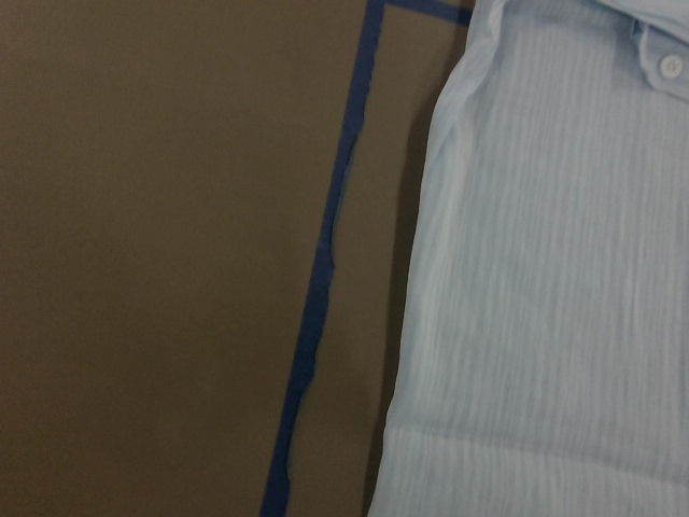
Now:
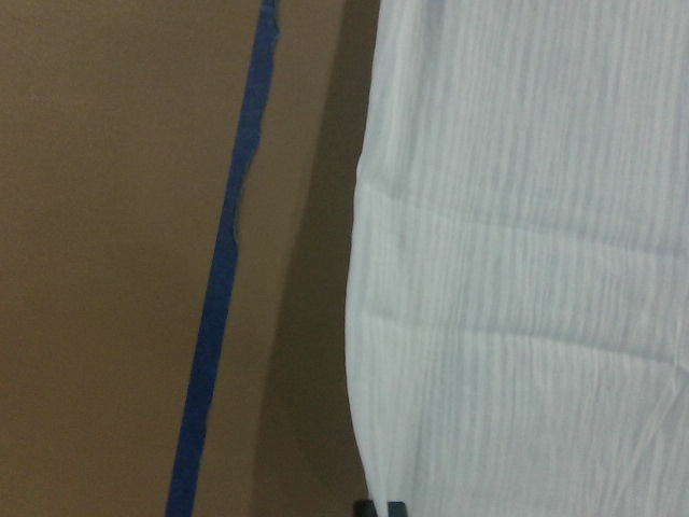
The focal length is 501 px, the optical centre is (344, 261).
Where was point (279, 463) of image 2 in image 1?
out of view
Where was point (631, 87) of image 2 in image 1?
[642, 326]
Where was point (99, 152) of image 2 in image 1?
[152, 384]
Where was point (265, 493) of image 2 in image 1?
out of view
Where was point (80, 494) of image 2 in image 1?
out of view
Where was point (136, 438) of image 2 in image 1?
out of view
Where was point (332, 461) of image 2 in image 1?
out of view
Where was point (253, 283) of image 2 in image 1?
out of view
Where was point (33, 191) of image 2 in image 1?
[79, 425]
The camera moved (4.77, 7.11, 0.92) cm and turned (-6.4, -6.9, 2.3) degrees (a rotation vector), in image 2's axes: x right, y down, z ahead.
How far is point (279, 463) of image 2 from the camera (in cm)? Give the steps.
Match in image 1: out of view, so can't triangulate
Estimated depth ≈ 19.0 cm
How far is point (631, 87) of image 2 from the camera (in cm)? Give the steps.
Match in image 1: (642, 326)
Lens distortion: small
Corrected for the turn = (642, 326) rotated by (6.4, 6.9, -2.3) degrees = (729, 259)
Disparity in y = 259 − 87 = 172 px
Pixels from centre = 259 − 261 = -2 px
Depth = (focal length × move down − pixels from centre × move ahead) / disparity = (501 × 7.11 − (-2) × 0.92) / 172 = (3562.11 − (-1.84)) / 172 = 3563.95 / 172 = 20.7 cm
